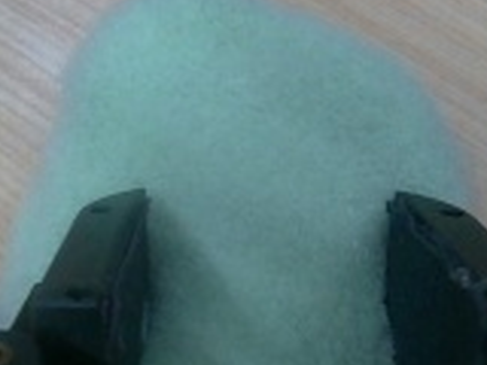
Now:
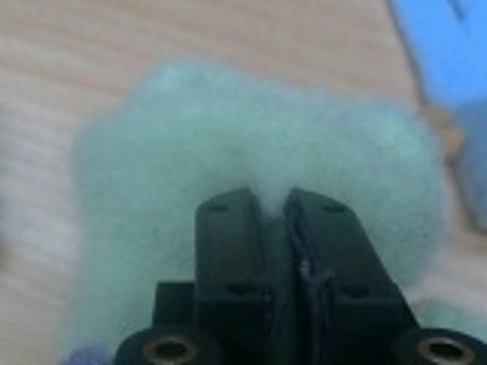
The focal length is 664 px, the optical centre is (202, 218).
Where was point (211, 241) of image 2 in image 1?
on the gripper
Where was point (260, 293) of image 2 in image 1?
on the gripper
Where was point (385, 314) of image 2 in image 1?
on the gripper
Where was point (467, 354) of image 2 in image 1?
on the gripper
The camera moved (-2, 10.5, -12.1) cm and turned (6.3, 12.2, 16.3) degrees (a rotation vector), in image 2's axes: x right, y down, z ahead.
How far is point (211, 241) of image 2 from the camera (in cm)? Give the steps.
Same point in image 1: it moves with the camera, so can't triangulate
Depth by eye: about 8.7 cm
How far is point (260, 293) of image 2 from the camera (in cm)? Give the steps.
Same point in image 1: it moves with the camera, so can't triangulate
Depth by eye: about 7.5 cm
